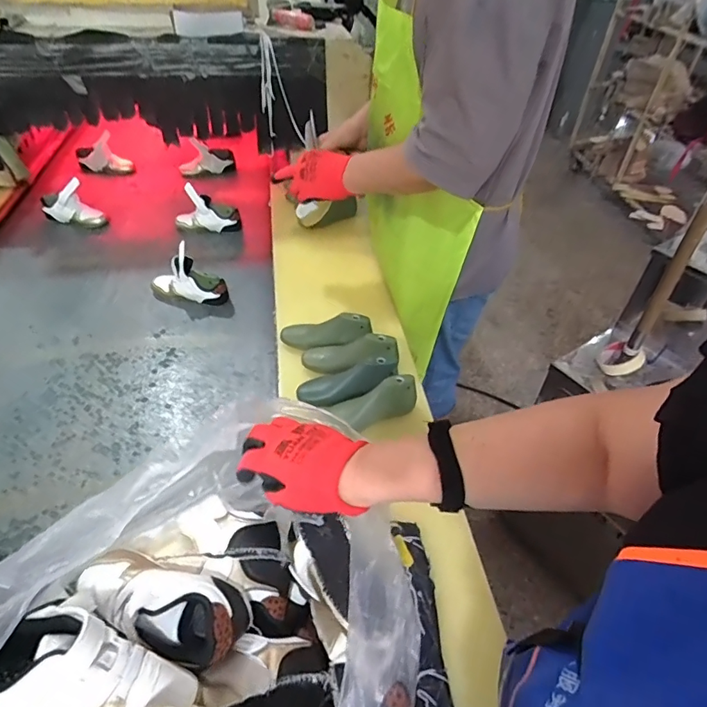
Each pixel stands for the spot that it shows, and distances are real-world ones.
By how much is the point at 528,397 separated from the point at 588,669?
1.749 metres

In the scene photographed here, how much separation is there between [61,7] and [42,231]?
688 millimetres

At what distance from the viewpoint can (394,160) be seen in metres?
0.796

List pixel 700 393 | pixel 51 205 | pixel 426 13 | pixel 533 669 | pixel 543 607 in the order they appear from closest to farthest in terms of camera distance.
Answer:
1. pixel 700 393
2. pixel 533 669
3. pixel 426 13
4. pixel 543 607
5. pixel 51 205

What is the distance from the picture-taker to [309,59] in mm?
1467

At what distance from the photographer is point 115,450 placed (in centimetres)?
81.9

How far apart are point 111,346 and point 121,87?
0.870 m

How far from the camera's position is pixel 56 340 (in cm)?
102.8

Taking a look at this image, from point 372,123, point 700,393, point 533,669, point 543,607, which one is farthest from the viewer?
point 543,607

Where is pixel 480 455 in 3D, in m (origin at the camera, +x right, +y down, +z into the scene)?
(0.108, 0.086, 0.398)

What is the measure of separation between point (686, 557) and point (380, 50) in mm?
839

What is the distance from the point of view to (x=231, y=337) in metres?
1.049

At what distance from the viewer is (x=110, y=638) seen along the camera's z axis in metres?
0.375

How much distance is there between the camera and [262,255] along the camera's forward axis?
1904 millimetres

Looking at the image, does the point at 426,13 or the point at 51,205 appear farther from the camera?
the point at 51,205

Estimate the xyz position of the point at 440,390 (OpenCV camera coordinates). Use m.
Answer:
(0.218, 0.093, 1.175)

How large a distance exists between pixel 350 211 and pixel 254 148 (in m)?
0.478

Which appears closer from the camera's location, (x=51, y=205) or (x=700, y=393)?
(x=700, y=393)

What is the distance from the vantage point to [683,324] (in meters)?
1.077

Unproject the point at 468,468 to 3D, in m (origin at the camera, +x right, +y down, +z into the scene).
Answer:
(0.099, 0.099, 0.403)

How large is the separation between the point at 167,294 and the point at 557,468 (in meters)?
1.002

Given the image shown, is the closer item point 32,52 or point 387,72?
point 387,72

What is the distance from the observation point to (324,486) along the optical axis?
43.6cm
